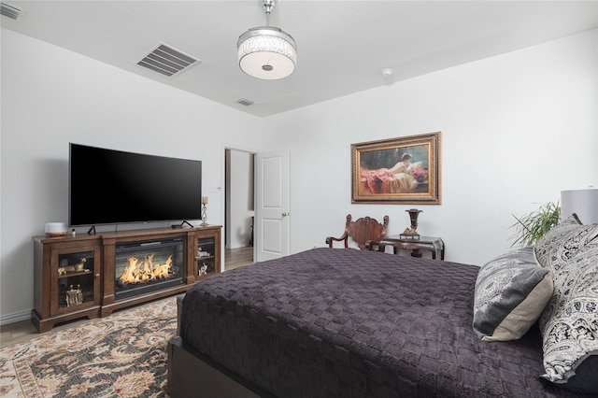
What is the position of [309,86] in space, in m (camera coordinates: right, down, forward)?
(0.15, -1.59, 3.84)

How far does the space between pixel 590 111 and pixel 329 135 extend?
2932mm

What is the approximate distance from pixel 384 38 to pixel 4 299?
176 inches

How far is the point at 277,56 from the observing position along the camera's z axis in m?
2.03

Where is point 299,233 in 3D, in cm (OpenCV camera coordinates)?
(1, 59, 473)

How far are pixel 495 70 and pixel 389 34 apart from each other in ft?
4.67

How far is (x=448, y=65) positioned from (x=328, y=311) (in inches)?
136

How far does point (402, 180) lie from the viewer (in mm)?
3695

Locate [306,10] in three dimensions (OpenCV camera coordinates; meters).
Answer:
(0.06, -1.60, 2.31)

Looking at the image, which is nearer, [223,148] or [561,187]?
[561,187]

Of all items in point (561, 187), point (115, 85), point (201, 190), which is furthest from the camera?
point (201, 190)

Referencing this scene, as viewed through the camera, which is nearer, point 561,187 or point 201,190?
point 561,187

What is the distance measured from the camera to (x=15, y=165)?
2652 millimetres

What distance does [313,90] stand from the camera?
398 cm

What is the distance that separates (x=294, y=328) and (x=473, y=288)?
990mm

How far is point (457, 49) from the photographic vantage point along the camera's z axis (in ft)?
9.63

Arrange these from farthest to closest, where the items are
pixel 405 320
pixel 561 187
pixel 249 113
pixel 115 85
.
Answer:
pixel 249 113
pixel 115 85
pixel 561 187
pixel 405 320

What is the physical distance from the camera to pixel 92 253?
277 centimetres

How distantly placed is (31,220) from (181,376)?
2551mm

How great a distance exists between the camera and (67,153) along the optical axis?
2984mm

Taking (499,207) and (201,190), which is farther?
(201,190)

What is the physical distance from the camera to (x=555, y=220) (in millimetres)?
2438

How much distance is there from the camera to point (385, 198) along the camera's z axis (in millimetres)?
3824
